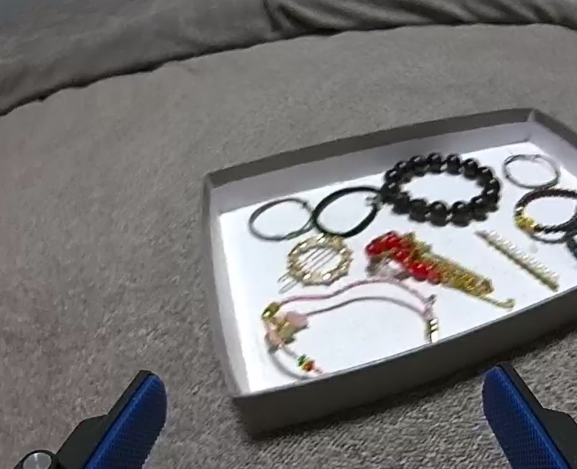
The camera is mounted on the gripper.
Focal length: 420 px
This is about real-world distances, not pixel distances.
* **line length pixel (107, 115) to pixel (430, 71):** 45.2cm.
* **camera proximity pixel (572, 99) vs pixel (274, 229):** Pixel (274, 229).
* **viewer distance to pixel (253, 406):** 16.1cm.
* **pixel (430, 71) farther than pixel (122, 417) by:** 42.1cm.
* **spatial distance pixel (253, 406) to pixel (122, 417):** 8.5cm.
